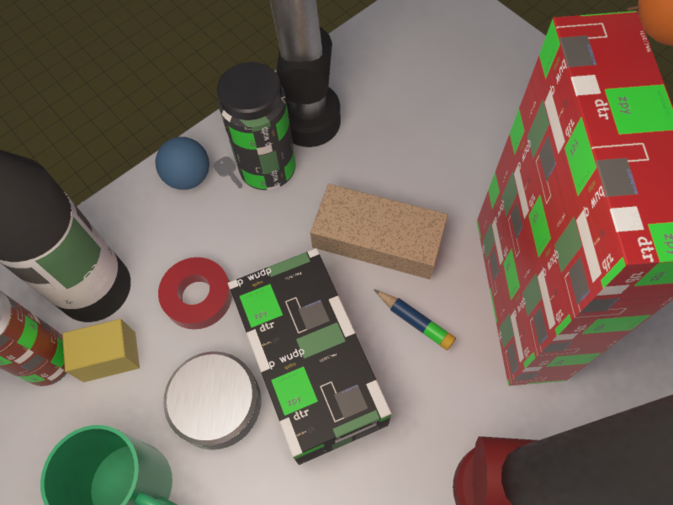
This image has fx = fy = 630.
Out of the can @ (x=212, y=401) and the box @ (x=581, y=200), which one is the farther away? the can
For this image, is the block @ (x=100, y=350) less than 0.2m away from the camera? no
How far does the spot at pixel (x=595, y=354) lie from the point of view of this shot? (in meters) about 0.508m
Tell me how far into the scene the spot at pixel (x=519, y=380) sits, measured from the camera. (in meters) about 0.573m
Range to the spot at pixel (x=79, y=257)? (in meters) about 0.537m
